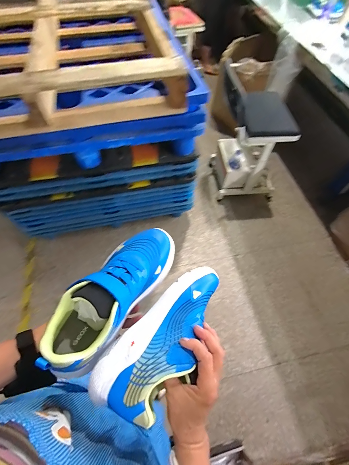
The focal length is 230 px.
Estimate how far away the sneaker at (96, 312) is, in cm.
33.8
